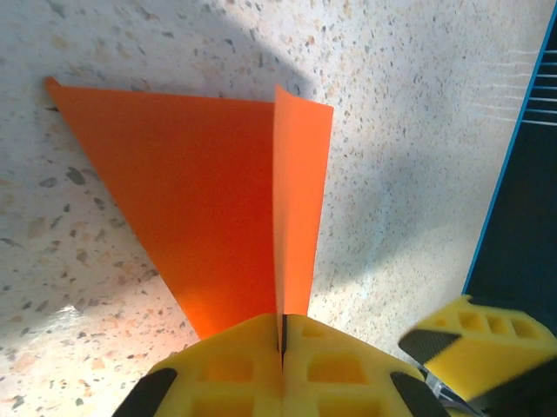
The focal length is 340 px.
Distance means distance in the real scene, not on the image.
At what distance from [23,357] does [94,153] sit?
55mm

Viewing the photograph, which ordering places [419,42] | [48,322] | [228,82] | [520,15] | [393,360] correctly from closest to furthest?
[393,360] → [48,322] → [228,82] → [419,42] → [520,15]

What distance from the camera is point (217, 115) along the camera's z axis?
9.8cm

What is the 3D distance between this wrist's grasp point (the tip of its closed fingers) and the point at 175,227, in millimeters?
43

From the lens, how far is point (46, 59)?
0.072 meters

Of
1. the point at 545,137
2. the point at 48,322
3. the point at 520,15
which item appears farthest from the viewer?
the point at 545,137

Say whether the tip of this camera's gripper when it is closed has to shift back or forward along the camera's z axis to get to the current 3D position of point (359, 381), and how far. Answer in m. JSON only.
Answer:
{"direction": "back", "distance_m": 0.027}

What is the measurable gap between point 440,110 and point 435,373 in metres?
0.183

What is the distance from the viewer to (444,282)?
1.426 feet

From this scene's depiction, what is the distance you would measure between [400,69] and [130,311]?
0.180 meters

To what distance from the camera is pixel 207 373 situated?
0.067m

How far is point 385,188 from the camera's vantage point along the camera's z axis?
0.715 ft

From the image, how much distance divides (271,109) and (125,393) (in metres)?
0.106

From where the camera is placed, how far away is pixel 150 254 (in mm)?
100

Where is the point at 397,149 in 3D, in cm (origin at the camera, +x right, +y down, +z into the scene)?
(7.6, -3.7, 21.5)

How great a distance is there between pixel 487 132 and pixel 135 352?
16.40 inches

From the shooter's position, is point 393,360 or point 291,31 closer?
point 393,360

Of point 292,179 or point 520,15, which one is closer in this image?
point 292,179

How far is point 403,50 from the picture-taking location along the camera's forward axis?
18.6 cm

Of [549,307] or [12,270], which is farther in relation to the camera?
[549,307]

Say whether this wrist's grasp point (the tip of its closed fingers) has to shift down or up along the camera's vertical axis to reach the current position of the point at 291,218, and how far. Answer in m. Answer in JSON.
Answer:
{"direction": "up", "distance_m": 0.030}

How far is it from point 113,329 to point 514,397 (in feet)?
0.621

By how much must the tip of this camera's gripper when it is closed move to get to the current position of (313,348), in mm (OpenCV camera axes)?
(6, -5, -23)

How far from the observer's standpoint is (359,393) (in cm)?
5.5

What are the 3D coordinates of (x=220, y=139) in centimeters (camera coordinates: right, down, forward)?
(-1.7, -2.0, 10.0)

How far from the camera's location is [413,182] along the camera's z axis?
0.831ft

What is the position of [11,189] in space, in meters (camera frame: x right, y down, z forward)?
(-0.059, -0.004, 0.074)
